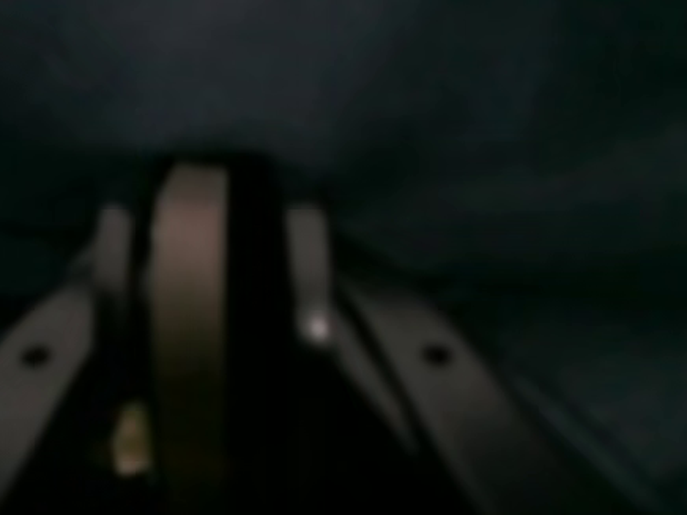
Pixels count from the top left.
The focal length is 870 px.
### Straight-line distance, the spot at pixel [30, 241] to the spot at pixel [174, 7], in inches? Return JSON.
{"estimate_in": 1.5}

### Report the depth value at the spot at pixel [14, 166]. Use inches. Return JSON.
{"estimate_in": 4.5}

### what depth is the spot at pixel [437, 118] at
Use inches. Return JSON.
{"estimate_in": 4.4}

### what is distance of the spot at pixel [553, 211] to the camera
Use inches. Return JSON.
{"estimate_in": 4.5}

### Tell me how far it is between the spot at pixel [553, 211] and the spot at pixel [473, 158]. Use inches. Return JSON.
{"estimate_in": 0.5}

